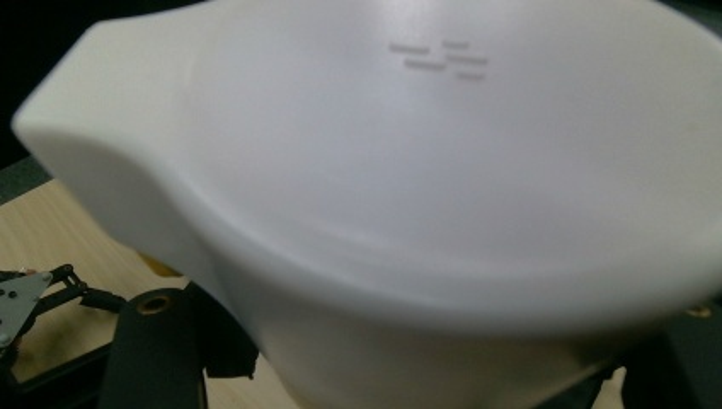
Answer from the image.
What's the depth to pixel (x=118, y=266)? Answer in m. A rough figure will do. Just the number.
0.39
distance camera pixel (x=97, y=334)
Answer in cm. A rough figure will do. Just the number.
36
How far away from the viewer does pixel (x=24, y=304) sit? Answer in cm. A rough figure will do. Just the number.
34
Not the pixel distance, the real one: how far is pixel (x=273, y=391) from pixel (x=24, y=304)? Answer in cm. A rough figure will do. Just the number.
25
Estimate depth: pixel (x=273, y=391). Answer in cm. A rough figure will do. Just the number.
32
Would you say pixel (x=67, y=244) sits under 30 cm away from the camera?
No.
